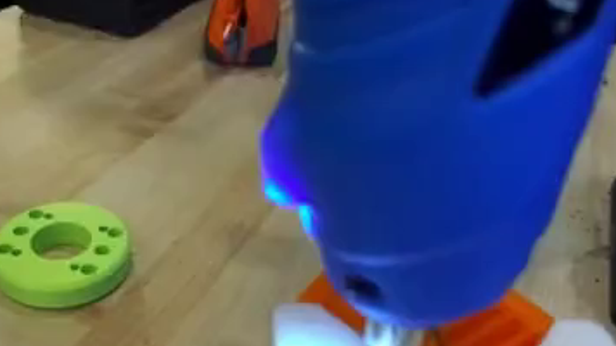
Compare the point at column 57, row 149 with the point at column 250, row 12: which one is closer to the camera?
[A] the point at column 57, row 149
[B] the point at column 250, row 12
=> [A]
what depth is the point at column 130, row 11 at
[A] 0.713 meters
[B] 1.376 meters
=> [A]
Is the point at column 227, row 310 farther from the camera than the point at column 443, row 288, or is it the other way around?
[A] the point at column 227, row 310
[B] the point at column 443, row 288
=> [A]
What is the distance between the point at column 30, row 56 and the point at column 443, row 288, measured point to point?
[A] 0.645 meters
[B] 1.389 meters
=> [A]
